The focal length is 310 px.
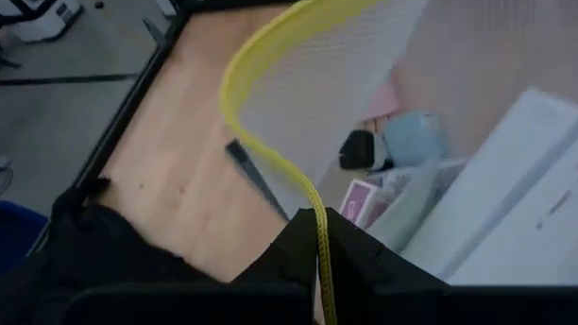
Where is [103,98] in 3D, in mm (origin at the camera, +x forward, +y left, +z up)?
(2257, 1382, 475)

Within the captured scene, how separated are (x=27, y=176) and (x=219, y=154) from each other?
2.231 metres

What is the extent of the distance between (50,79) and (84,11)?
104.5 cm

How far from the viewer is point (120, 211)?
428 mm

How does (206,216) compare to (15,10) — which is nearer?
(206,216)

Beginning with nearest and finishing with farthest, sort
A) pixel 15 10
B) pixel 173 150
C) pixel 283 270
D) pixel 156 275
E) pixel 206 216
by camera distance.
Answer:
pixel 283 270 < pixel 156 275 < pixel 206 216 < pixel 173 150 < pixel 15 10

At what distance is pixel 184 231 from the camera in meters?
0.387

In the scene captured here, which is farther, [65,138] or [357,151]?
[65,138]

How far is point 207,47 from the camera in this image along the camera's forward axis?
1.959ft

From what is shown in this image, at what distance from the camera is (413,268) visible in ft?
0.207

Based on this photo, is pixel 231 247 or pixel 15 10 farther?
pixel 15 10

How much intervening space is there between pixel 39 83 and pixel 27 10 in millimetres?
793

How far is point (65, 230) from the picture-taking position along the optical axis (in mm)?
378

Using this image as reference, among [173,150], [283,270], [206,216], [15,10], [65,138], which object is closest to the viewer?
[283,270]

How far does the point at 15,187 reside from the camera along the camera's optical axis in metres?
1.948

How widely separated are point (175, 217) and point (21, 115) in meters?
2.844

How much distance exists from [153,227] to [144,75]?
31.0cm

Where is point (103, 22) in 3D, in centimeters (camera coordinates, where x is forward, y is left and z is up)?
(295.2, 180.8, 136.5)

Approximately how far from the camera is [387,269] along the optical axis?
0.205 feet

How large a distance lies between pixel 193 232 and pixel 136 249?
6.7 cm

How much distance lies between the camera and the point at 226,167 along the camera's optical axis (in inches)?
16.77

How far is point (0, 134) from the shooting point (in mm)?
2317

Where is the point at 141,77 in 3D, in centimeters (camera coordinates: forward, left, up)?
(56.2, 27.3, 15.6)
